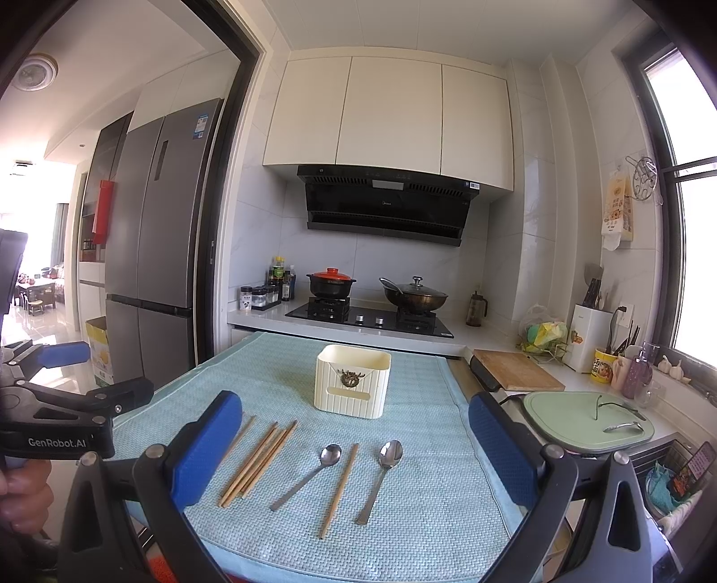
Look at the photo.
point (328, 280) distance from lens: 130.2 cm
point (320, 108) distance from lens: 112.6 cm
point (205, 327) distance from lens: 109.5 cm
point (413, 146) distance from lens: 111.4 cm
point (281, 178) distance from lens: 147.0 cm
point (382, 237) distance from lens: 157.7 cm
